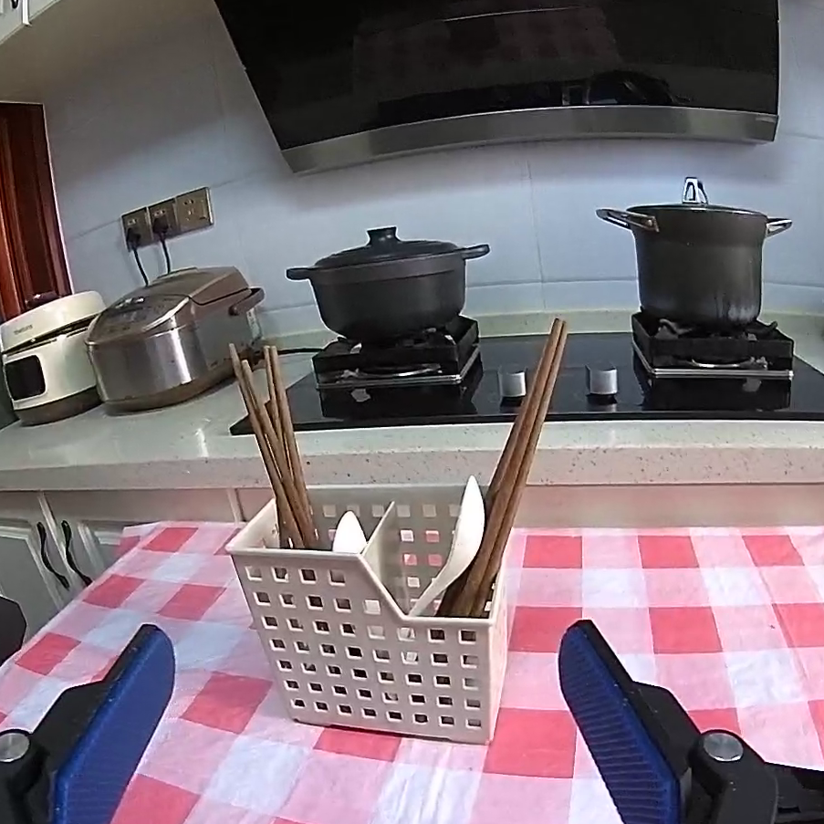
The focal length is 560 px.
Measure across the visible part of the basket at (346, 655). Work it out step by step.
Physical size: about 15.7 cm
Edges: (367, 488), (367, 728)
Size in pixels = 728 - 488 = 240 px
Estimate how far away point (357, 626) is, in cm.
30.7
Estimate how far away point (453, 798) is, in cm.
29.2
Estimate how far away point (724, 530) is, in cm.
48.3
